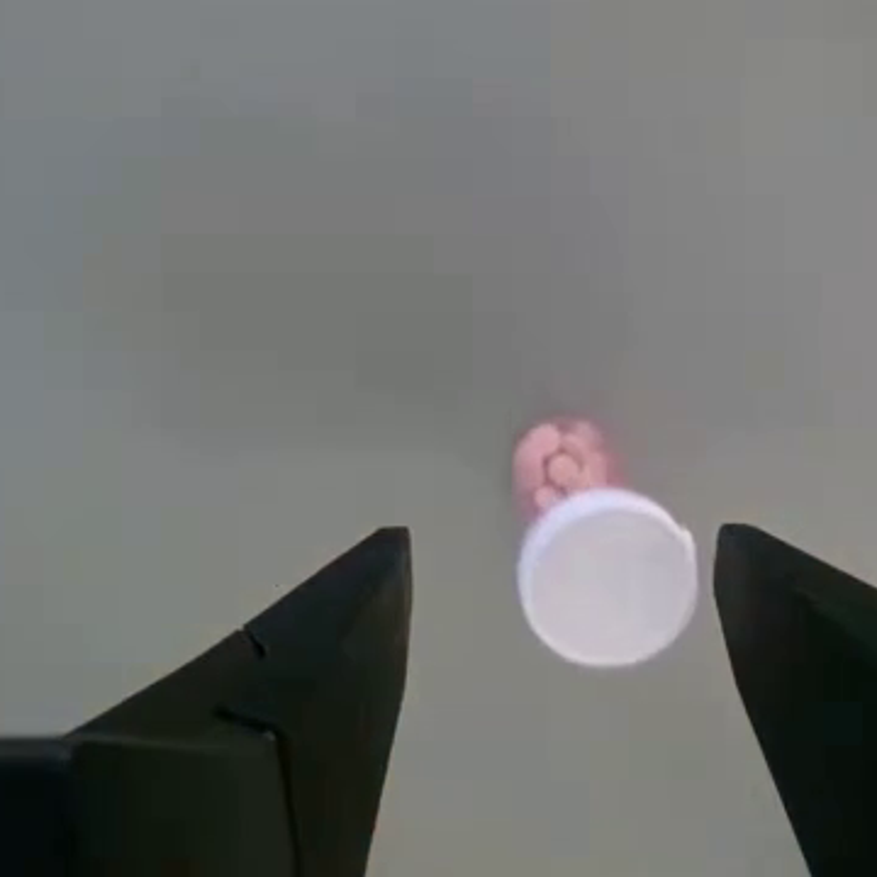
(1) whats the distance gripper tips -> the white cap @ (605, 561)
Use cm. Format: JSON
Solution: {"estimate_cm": 0.9}
